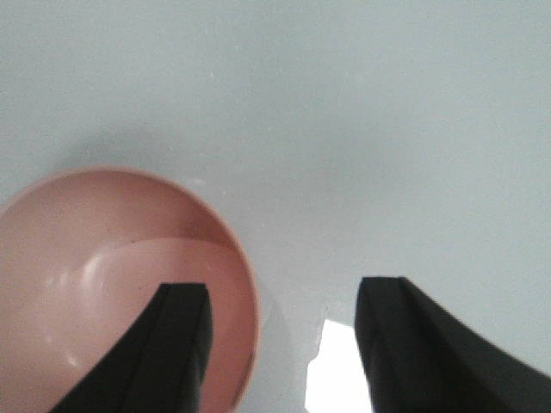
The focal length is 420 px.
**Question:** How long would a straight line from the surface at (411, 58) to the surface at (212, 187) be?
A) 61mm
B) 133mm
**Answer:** B

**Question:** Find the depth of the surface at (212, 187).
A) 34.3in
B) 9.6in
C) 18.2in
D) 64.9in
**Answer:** B

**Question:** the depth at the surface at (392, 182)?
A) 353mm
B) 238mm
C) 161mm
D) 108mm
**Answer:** B

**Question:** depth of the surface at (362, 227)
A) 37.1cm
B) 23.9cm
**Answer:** B

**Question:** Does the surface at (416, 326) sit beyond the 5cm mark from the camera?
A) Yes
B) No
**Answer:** A

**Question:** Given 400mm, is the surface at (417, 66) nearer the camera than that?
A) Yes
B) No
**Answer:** A

